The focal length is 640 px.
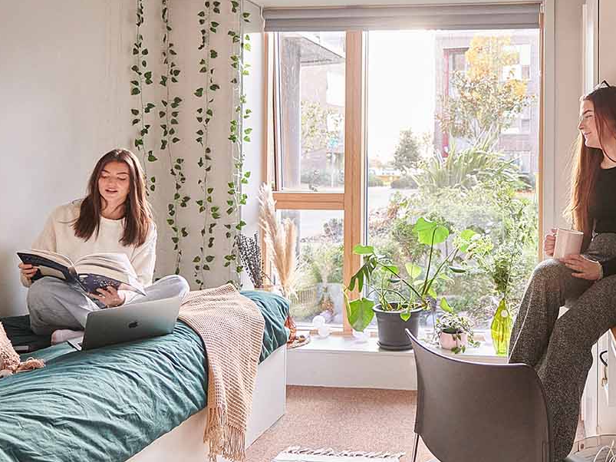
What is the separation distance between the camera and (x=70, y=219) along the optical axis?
11.0 ft

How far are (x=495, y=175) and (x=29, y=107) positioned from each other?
2480 millimetres

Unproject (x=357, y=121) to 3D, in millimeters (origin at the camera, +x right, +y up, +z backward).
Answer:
(344, 714, -4245)

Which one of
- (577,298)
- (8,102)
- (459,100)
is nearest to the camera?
(577,298)

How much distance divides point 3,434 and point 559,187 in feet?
9.43

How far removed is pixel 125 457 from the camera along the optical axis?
2218 millimetres

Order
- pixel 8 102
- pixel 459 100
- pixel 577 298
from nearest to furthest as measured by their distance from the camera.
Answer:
pixel 577 298 < pixel 8 102 < pixel 459 100

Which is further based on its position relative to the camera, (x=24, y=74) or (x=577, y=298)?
(x=24, y=74)

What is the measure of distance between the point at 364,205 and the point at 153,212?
1.27 metres

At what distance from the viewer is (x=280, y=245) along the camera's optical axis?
14.1 feet

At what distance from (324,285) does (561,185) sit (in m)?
1.73

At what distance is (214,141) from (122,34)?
0.76 metres

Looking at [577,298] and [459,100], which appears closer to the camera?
[577,298]

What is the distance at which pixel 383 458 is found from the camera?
2935mm

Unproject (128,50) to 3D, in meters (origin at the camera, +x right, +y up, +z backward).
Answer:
(-0.98, 1.05, -4.11)

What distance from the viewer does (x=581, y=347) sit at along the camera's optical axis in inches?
72.8

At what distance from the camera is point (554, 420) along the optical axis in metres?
1.78

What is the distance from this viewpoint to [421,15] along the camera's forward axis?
3948 mm

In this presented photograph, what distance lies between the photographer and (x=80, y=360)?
8.34ft

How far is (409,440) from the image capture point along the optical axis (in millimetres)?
3120

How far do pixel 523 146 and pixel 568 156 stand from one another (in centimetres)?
38

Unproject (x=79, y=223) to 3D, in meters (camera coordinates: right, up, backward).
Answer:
(-1.00, 0.03, -3.33)
